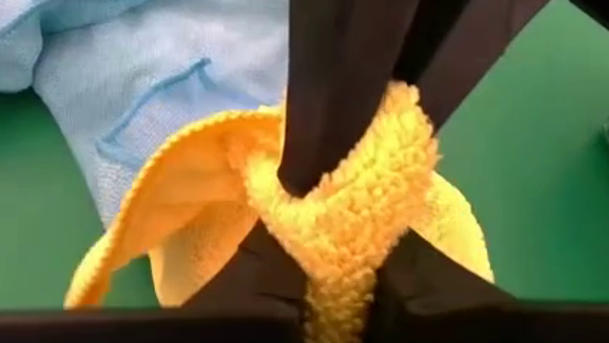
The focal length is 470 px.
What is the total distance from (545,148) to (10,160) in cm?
31.9

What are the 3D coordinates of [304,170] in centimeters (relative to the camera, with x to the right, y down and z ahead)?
(0.0, 0.0, 8.7)

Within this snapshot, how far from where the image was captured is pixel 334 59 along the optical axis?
0.078 meters

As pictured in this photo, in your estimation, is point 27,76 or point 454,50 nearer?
point 454,50

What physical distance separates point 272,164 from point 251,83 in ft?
0.640

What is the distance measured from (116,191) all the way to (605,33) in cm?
35.5

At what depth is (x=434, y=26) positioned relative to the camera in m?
0.081

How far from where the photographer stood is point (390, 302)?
6.5cm

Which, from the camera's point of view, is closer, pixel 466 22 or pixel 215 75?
pixel 466 22

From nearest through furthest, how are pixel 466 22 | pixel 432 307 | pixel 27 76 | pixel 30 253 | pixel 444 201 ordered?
pixel 432 307 → pixel 466 22 → pixel 444 201 → pixel 30 253 → pixel 27 76

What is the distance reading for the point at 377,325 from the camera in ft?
0.230

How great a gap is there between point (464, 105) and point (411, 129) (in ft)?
0.798

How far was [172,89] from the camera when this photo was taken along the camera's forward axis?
0.880ft

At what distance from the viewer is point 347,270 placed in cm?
7.5

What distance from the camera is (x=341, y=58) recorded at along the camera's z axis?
0.077m

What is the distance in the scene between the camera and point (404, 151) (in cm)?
8.1

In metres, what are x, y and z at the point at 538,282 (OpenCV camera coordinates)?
(0.123, 0.058, 0.259)

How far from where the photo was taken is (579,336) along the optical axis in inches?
1.46

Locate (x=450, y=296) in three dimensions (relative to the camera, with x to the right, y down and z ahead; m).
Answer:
(0.019, 0.016, 0.063)

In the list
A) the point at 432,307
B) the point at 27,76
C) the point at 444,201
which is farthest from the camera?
the point at 27,76

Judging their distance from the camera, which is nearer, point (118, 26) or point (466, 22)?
point (466, 22)

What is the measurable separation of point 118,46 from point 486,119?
0.237 meters

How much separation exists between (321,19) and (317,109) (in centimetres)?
1.6
